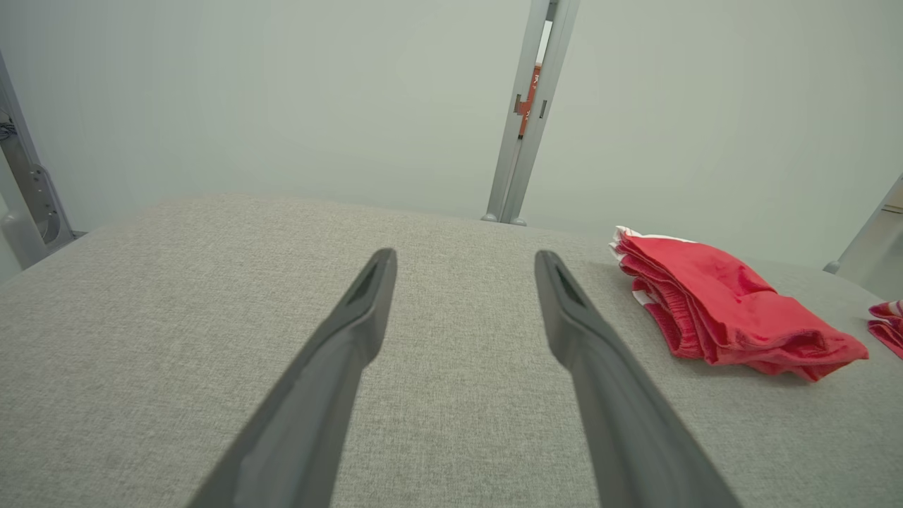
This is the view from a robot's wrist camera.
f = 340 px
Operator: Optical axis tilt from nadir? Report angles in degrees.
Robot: 56
